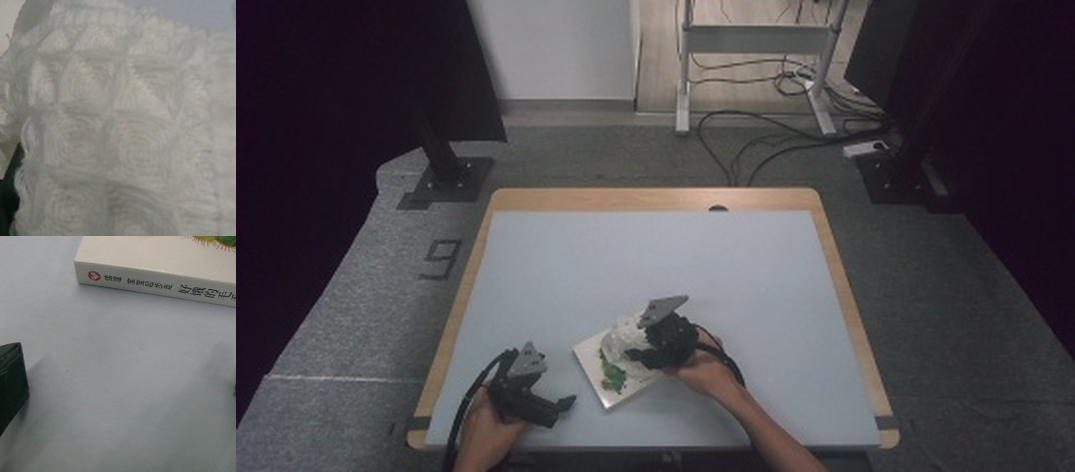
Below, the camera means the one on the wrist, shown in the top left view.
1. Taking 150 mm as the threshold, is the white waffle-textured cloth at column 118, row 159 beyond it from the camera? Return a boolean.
false
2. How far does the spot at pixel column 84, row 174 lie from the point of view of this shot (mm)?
about 67 mm
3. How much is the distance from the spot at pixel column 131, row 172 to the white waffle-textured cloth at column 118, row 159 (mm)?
about 4 mm
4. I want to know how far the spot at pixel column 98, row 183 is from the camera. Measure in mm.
about 66 mm
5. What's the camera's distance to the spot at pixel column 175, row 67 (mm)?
about 80 mm
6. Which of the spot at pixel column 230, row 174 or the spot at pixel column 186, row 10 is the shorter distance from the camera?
the spot at pixel column 230, row 174
